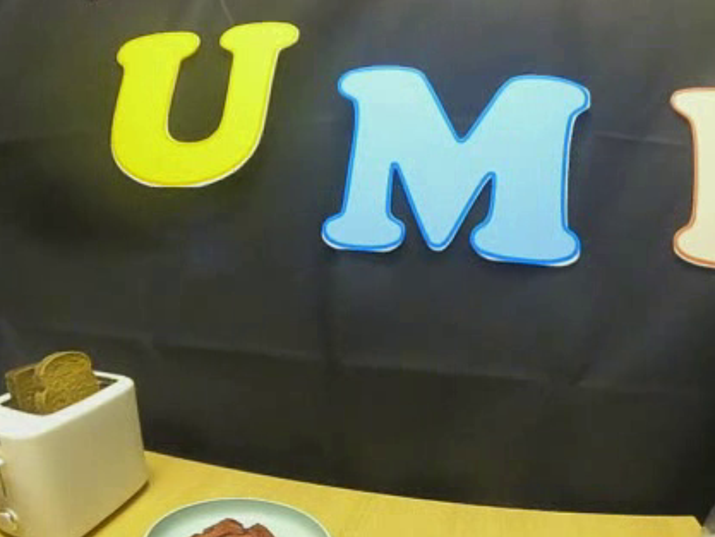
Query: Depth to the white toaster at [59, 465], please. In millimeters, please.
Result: 481 millimeters
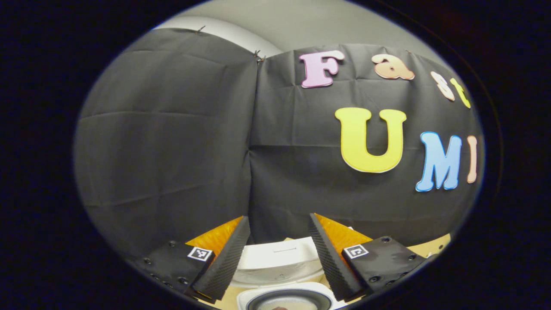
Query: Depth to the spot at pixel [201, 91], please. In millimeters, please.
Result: 581 millimeters
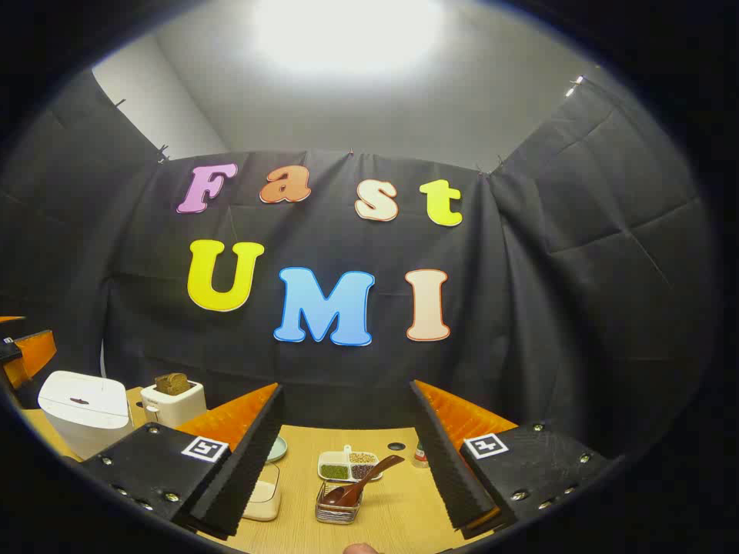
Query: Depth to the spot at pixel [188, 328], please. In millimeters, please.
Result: 760 millimeters
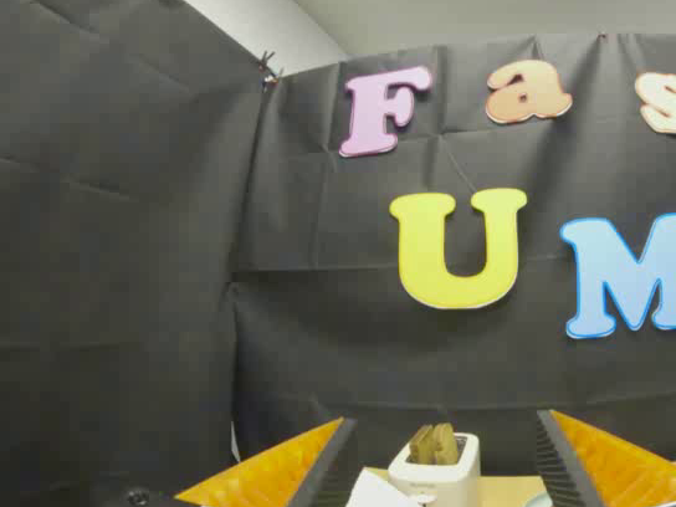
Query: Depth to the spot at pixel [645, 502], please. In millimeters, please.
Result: 57 millimeters
